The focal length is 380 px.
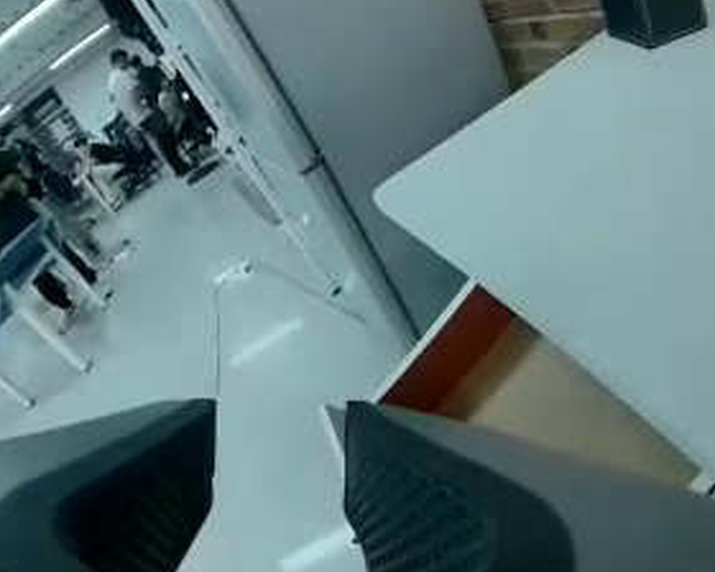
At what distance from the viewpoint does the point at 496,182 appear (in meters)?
0.312

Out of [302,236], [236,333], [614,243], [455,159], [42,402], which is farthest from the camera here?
[42,402]

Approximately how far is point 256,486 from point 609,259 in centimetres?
108.7

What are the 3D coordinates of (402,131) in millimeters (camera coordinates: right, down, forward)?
(96, -303, 731)

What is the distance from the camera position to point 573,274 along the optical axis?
0.225 metres

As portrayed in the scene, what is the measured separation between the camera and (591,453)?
1.213 feet

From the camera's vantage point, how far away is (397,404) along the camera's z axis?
1.617 ft

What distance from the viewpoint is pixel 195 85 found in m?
0.957

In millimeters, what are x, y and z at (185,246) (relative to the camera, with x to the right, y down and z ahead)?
(-1214, -259, 2534)

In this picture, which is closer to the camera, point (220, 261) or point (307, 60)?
point (307, 60)

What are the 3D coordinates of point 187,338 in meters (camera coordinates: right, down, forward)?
(-0.783, 0.265, 1.701)

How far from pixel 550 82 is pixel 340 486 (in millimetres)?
960

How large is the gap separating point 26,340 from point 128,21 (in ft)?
10.145

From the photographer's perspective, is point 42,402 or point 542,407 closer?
point 542,407

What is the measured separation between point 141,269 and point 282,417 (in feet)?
6.731

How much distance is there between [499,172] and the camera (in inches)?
12.61

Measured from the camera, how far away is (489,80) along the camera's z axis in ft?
2.559

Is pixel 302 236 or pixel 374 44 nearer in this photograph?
pixel 374 44

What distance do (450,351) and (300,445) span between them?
76.7 centimetres

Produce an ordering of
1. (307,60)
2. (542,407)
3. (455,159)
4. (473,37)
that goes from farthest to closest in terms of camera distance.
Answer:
(473,37) > (307,60) > (542,407) > (455,159)

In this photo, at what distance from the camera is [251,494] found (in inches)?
40.21

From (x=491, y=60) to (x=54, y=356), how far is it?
293.7cm

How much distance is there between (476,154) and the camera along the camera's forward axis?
1.157 ft
